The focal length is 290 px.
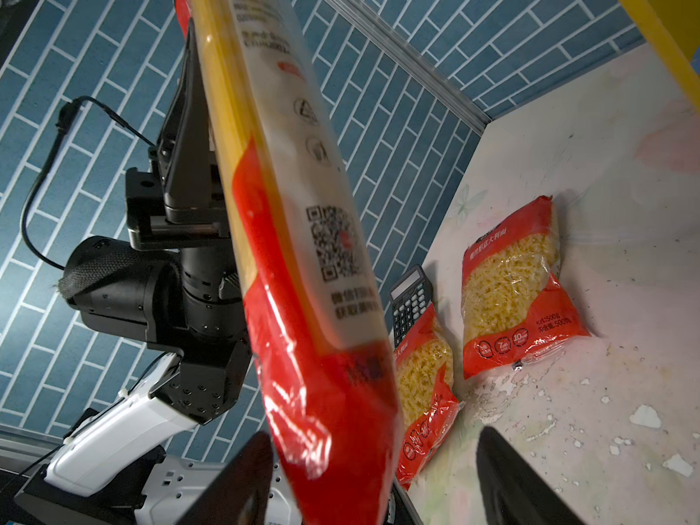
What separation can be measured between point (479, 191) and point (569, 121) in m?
0.18

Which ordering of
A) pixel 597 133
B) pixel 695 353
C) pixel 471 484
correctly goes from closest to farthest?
pixel 695 353 < pixel 471 484 < pixel 597 133

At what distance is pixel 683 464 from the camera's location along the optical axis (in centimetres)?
20.1

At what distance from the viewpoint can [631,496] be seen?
0.22 metres

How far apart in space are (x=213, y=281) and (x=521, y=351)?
327 millimetres

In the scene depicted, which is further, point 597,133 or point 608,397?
point 597,133

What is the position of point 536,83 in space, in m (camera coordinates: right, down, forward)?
(0.384, -0.344, 0.599)

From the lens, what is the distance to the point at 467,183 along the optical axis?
2.206ft

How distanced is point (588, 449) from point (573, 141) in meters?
0.41

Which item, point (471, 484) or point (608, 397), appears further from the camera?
point (471, 484)

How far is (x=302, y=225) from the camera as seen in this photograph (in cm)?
8.0

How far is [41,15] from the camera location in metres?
0.54

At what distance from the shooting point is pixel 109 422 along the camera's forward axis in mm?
271

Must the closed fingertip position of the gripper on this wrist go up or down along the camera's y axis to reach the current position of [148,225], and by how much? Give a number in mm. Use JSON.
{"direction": "up", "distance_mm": 73}

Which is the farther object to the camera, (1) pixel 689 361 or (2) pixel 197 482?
(2) pixel 197 482

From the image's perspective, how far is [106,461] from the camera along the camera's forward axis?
0.956ft

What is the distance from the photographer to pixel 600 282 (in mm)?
314

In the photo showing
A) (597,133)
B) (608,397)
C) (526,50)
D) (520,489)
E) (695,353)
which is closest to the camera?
(520,489)

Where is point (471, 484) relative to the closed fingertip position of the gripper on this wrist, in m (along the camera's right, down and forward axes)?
(0.144, 0.201, 0.253)

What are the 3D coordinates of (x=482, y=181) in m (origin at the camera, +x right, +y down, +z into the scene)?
(0.284, -0.161, 0.622)

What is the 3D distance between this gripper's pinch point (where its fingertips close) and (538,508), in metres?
0.05

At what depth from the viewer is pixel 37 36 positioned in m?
0.54

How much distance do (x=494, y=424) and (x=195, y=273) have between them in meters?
0.37

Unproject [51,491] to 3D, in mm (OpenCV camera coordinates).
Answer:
(-290, 208, 301)

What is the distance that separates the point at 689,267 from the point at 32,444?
1.00 metres

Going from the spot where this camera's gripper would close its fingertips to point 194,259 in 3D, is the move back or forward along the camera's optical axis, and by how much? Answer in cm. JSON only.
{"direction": "forward", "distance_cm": 10.4}

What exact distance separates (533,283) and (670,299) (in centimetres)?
11.8
